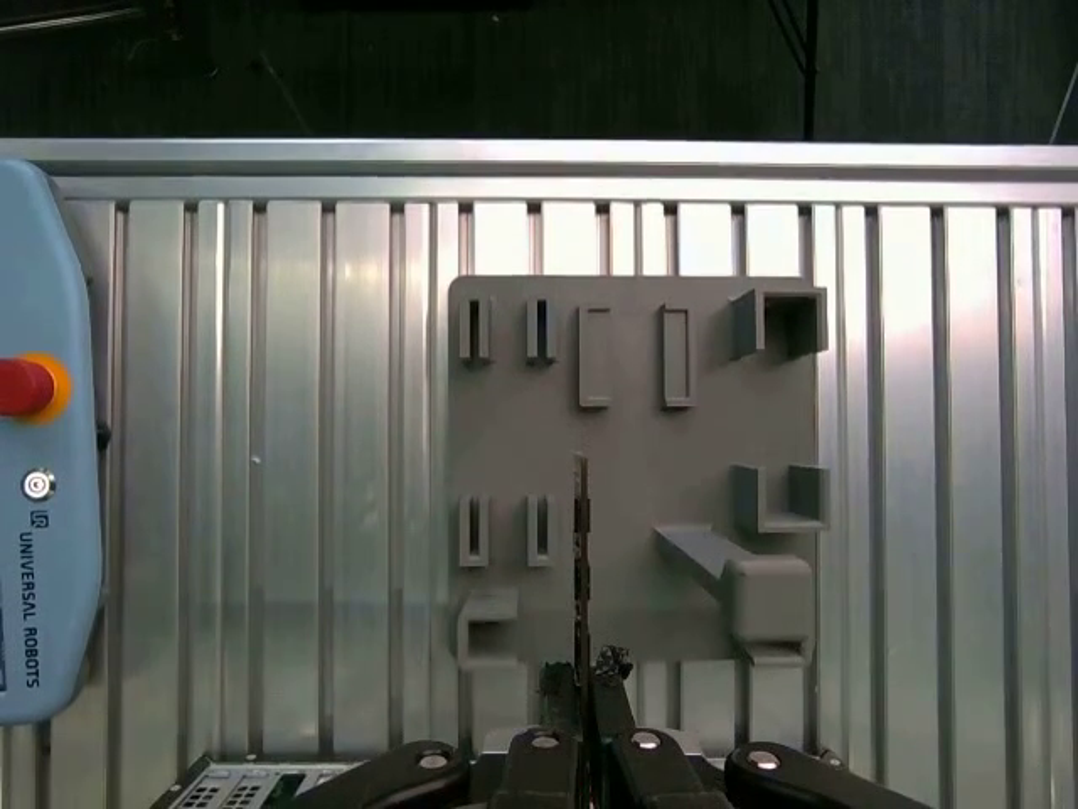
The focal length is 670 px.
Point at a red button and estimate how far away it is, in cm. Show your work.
Location: (27, 388)
Endpoints: (27, 361), (27, 415)
Size in pixels = 415 - 361 = 54 px
Actual size ≈ 2.6 cm
Depth = focal length · actual size / size in pixels = 670 · 2.6 / 54 = 32.3 cm
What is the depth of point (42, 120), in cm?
117.8
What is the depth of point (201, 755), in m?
0.37
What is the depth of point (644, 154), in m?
0.39
